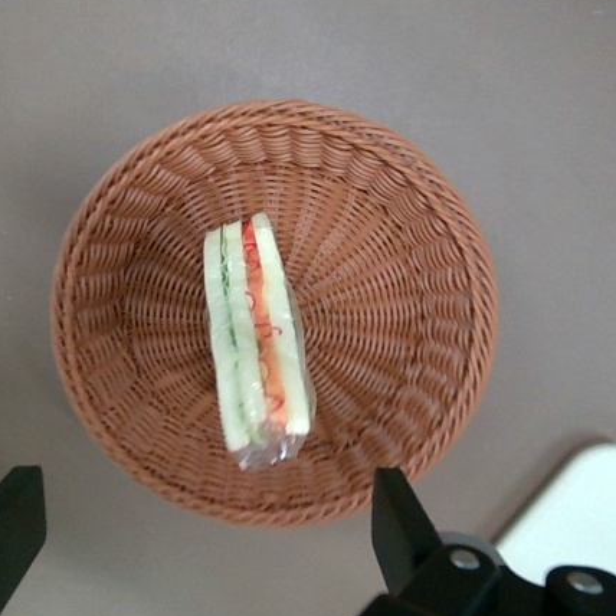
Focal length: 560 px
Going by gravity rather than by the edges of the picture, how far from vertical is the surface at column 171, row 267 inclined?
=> around 89 deg
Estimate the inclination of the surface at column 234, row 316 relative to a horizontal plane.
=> around 46 deg
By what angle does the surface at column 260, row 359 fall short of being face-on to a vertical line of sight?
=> around 42 deg
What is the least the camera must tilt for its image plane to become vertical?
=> around 75 deg
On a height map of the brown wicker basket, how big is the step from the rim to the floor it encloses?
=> around 0.046 m
